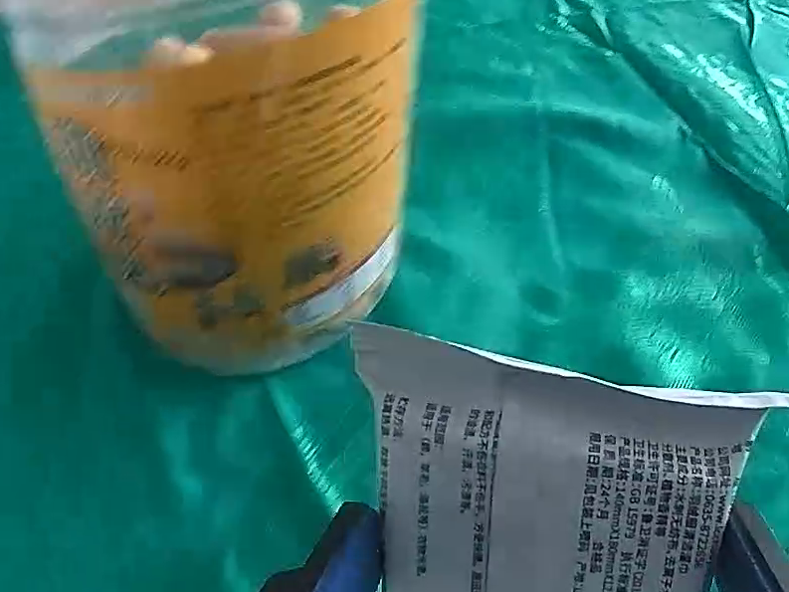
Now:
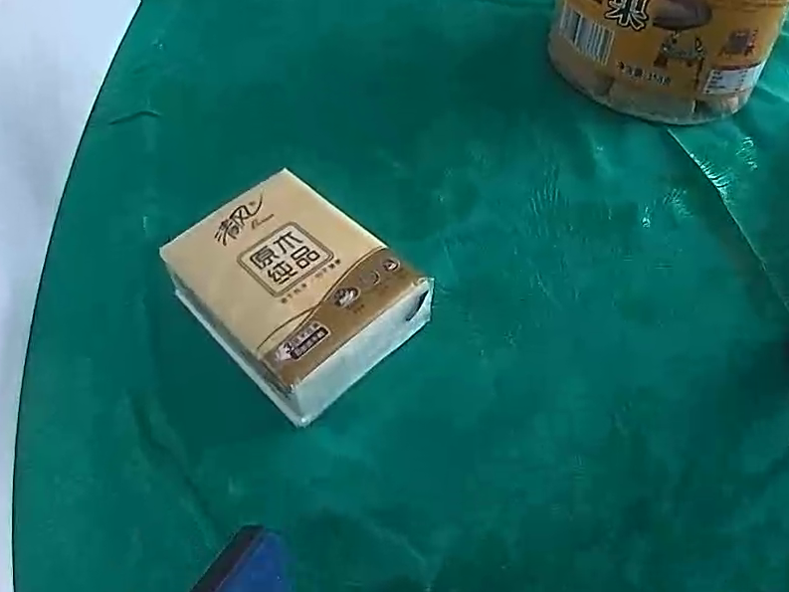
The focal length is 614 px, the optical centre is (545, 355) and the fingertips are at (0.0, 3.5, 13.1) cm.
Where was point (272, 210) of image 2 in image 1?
out of view
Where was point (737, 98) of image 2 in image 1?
[365, 300]
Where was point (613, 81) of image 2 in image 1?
[179, 347]
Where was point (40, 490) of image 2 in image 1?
out of view
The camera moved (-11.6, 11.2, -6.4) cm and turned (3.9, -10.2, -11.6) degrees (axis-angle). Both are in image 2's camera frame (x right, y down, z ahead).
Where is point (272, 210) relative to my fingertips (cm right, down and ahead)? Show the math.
In image 1: out of view, so can't triangulate
Depth ≈ 17.7 cm
Right of the camera ≈ -8.7 cm
Down from the camera ≈ -4.6 cm
Offset = (right, down, depth) − fingertips = (-8.7, -4.6, 17.7) − (0.0, 3.5, 13.1) = (-8.7, -8.1, 4.6) cm
Between the fingers? no
